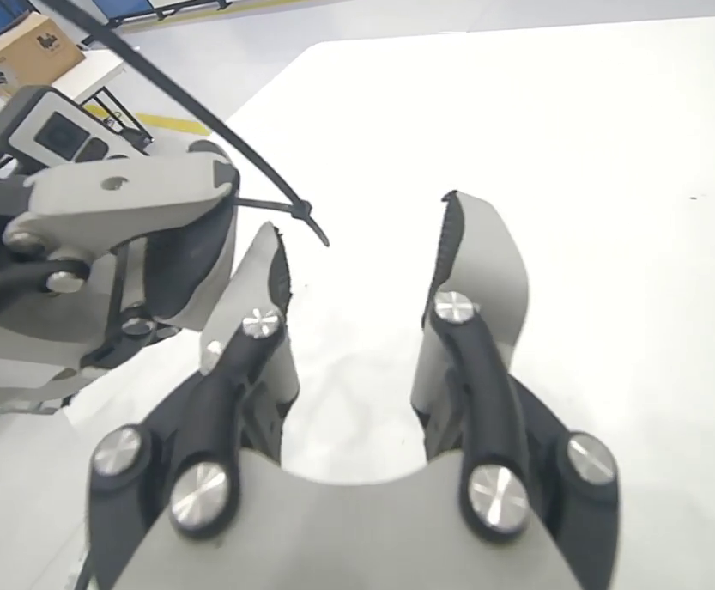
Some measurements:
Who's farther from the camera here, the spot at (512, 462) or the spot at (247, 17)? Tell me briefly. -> The farther one is the spot at (247, 17).
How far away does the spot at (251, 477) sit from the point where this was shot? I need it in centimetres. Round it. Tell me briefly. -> Estimated at 7 cm.
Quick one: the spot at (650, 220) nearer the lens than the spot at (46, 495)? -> Yes
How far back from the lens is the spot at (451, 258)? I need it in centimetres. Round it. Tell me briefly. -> Estimated at 10 cm.
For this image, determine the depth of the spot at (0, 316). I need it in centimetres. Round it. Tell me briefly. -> I'd estimate 12 cm.
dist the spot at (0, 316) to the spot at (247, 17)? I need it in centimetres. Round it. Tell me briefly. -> I'd say 350 cm.
